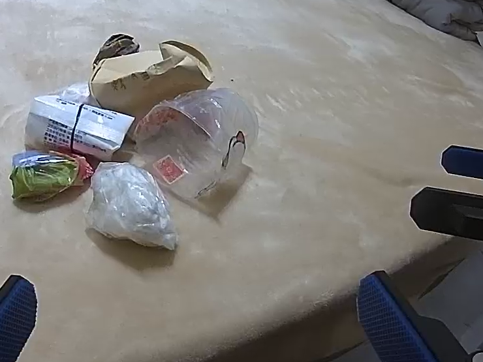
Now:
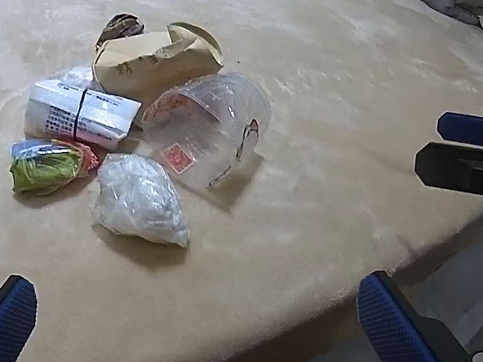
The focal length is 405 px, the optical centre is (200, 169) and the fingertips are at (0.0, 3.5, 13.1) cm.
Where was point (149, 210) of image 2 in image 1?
[138, 213]
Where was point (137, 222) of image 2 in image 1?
[126, 225]
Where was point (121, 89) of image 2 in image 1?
[115, 104]
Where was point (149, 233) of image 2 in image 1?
[138, 236]
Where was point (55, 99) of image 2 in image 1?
[53, 113]
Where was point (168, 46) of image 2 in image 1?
[160, 63]
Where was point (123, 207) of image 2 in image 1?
[113, 211]
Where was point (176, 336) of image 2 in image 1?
[165, 333]
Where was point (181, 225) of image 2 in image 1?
[169, 229]
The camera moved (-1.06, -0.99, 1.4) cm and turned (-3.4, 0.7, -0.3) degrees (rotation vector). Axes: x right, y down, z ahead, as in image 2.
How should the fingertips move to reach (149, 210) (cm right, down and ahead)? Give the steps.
Same point in image 1: (138, 213)
Lens distortion: small
Without the rotation = (138, 213) rotated by (3.4, -0.7, 0.3) degrees = (133, 189)
Shift in y = 189 - 210 = -21 px
Pixels from centre = 189 - 169 = 20 px
Depth = (focal length · move down - pixels from centre · move ahead) / shift = (405 · (-0.99) - 20 · 1.4) / (-21) = (-400.95 - 28) / (-21) = -428.95 / (-21) = 20.4 cm
Right of the camera = (x - centre x) · depth / focal length = (149 - 200) · 20.4 / 405 = -2.6 cm
Down from the camera = (y - centre y) · depth / focal length = (210 - 169) · 20.4 / 405 = 2.1 cm
Offset = (right, down, depth) - fingertips = (-2.6, 2.1, 20.4) - (0.0, 3.5, 13.1) = (-2.6, -1.4, 7.3) cm
If I closed now, would that point be between the fingertips? no
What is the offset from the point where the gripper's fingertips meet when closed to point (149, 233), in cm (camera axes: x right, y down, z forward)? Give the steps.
Same point in image 1: (138, 236)
Lens distortion: small
Without the rotation = (138, 236) rotated by (3.4, -0.7, 0.3) degrees = (133, 211)
Shift in y = 211 - 233 = -22 px
Pixels from centre = 211 - 169 = 42 px
Depth = (focal length · move down - pixels from centre · move ahead) / shift = (405 · (-0.99) - 42 · 1.4) / (-22) = (-400.95 - 58.8) / (-22) = -459.75 / (-22) = 20.9 cm
Right of the camera = (x - centre x) · depth / focal length = (149 - 200) · 20.9 / 405 = -2.6 cm
Down from the camera = (y - centre y) · depth / focal length = (233 - 169) · 20.9 / 405 = 3.3 cm
Offset = (right, down, depth) - fingertips = (-2.6, 3.3, 20.9) - (0.0, 3.5, 13.1) = (-2.6, -0.2, 7.8) cm
If I closed now, would that point be between the fingertips? no
